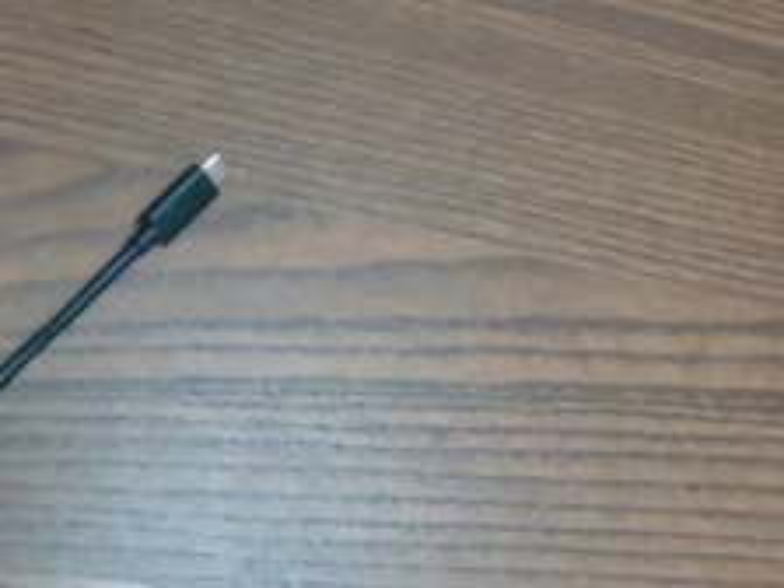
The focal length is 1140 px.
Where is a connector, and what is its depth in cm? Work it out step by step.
Location: (180, 201)
Opposite edges: (151, 232), (220, 162)
Apparent span = √((220 - 151)² + (232 - 162)²) = 98 px
True span ≈ 3.0 cm
Distance from the camera = focal length × true span / apparent span = 1140 × 3.0 / 98 = 34.9 cm
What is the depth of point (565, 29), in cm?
37.1
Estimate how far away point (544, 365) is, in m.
0.35
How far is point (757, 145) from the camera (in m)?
0.38
